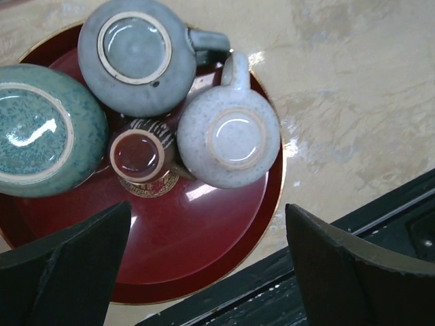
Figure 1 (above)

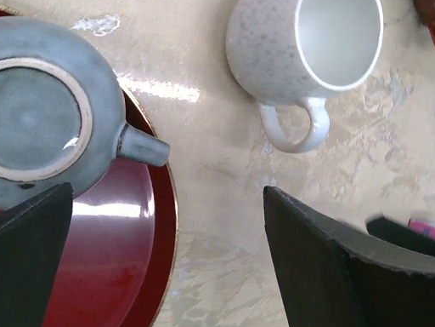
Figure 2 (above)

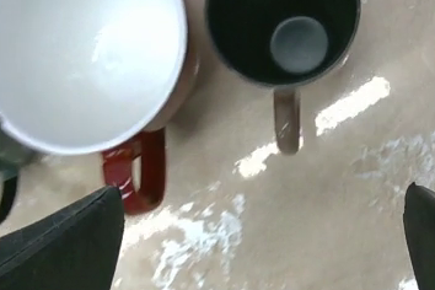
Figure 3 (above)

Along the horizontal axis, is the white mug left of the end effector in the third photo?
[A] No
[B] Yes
B
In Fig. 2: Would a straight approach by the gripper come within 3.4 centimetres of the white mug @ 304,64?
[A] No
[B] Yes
A
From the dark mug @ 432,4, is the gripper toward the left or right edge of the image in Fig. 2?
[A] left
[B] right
A
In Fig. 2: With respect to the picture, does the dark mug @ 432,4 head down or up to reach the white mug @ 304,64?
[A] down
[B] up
A
